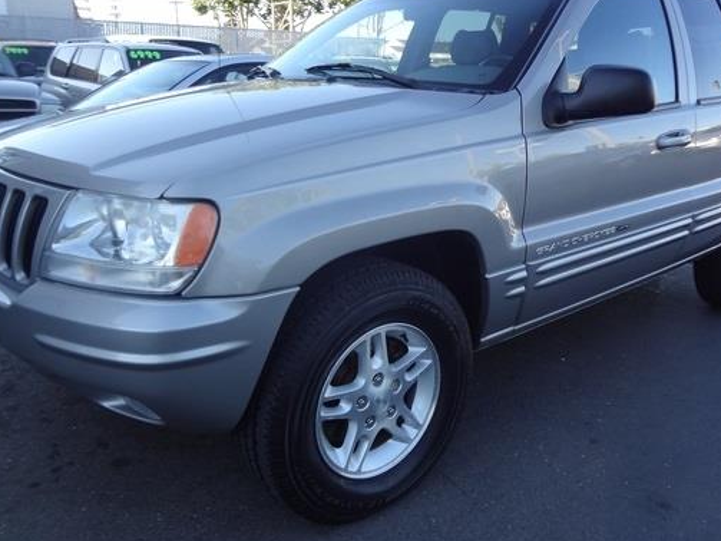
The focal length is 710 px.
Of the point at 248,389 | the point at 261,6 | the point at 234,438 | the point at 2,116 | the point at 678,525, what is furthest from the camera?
the point at 261,6

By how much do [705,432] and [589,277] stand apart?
83 cm

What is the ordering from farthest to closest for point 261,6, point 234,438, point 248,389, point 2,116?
point 261,6, point 2,116, point 234,438, point 248,389

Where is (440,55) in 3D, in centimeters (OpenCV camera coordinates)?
(33, -88, 289)

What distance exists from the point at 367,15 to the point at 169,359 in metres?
2.23

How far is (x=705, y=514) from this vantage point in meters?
2.44

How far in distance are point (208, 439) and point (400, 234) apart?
126 centimetres

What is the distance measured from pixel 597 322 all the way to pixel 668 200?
117cm

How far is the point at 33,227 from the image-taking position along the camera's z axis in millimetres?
2103

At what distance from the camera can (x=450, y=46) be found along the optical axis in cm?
290

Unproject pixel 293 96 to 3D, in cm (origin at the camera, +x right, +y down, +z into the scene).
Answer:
(-25, -64, 261)

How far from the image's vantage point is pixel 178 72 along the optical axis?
6820 mm

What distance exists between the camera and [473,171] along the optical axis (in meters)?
2.34

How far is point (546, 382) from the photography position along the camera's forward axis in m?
3.42

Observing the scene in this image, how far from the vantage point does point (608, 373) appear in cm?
353

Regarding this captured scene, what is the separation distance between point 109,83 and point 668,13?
17.1ft

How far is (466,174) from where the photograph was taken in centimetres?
232

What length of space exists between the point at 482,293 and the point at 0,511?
70.2 inches

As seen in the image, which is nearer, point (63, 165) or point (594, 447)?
point (63, 165)

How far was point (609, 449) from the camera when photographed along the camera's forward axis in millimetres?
2836

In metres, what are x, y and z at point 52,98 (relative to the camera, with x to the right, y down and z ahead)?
(-3.43, -1.91, 7.91)

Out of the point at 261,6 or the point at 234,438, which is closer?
the point at 234,438

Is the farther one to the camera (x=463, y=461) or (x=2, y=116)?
(x=2, y=116)
